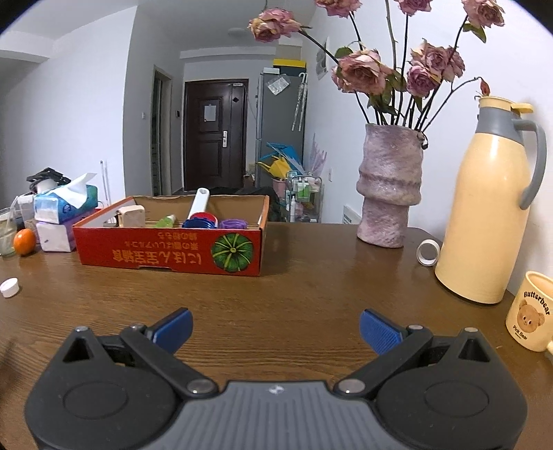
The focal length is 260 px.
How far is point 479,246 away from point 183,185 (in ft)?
15.968

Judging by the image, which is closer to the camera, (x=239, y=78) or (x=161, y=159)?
(x=161, y=159)

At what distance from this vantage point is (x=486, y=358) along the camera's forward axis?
5.9 centimetres

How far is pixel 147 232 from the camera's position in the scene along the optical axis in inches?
13.11

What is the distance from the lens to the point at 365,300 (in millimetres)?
319

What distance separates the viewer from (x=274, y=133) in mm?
2756

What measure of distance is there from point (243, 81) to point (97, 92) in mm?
2734

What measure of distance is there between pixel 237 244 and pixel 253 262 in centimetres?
3.4

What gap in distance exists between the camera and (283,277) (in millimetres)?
367

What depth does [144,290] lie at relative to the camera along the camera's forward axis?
0.311 meters

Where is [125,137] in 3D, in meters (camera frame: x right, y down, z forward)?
(-1.647, -1.218, 2.239)

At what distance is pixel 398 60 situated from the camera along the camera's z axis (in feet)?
2.383

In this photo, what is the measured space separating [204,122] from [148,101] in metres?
1.586

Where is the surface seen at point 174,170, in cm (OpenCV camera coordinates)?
(-176.5, -135.9, 401.9)

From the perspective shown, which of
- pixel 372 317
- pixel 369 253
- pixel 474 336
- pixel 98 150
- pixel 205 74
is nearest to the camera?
pixel 474 336

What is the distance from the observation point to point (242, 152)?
4.434 meters

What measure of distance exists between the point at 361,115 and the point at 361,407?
143.5 cm

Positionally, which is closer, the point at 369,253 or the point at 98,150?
the point at 369,253

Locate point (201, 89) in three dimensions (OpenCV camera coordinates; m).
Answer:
(-1.376, -2.896, 3.857)

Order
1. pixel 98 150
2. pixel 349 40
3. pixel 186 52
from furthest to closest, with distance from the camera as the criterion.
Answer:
pixel 186 52, pixel 98 150, pixel 349 40

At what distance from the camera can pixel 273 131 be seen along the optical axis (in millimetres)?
2743

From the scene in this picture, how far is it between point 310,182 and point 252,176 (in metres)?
2.478

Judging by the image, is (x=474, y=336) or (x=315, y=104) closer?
(x=474, y=336)
